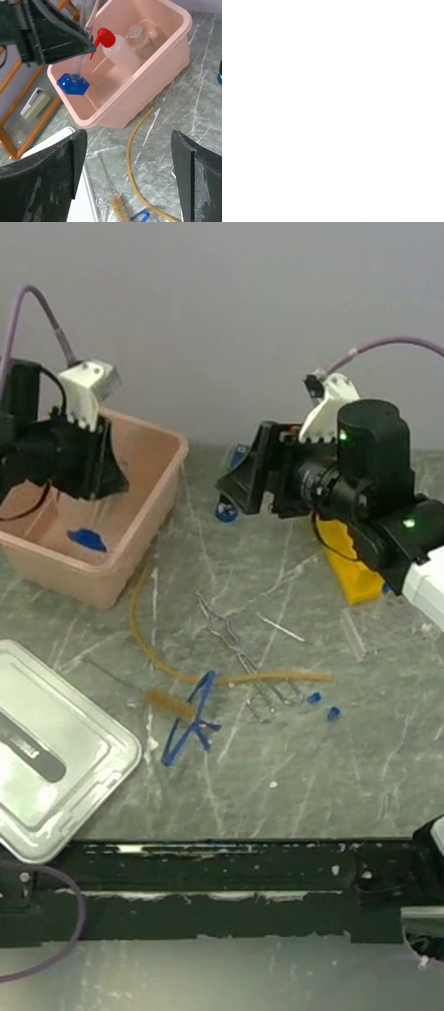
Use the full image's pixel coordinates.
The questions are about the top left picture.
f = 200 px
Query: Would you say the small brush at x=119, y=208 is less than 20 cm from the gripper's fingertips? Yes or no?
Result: No.
